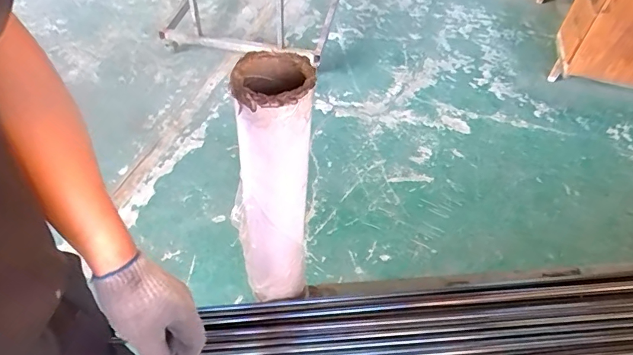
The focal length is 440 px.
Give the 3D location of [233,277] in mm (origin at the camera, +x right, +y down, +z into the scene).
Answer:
(-278, 338, 1476)

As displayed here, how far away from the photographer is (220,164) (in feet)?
5.72

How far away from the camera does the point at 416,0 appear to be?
2.50 meters

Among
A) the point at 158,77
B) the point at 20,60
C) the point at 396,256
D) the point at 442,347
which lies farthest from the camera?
the point at 158,77

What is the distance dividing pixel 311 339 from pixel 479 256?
39.63 inches

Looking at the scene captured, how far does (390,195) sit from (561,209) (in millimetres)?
658

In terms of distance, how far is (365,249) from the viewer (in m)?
1.53

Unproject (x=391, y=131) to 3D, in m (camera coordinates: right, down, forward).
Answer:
(0.322, -0.197, 1.881)

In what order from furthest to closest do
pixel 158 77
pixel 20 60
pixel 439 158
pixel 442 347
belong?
1. pixel 158 77
2. pixel 439 158
3. pixel 442 347
4. pixel 20 60

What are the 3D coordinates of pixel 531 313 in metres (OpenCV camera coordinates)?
(0.395, 0.251, 0.805)

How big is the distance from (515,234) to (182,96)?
154.3 cm

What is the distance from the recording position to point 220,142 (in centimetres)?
183.7

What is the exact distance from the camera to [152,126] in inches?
74.94

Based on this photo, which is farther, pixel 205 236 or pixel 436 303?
pixel 205 236

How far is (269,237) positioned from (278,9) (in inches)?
73.34

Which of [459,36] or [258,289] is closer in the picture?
[258,289]

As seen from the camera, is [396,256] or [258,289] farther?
[396,256]

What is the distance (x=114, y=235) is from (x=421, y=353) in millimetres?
537

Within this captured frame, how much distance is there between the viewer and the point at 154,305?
0.46 metres

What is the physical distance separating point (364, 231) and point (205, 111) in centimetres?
91.7

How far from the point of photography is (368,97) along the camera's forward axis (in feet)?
6.64

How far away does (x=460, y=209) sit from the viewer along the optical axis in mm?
1660

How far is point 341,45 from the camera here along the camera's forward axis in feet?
7.66
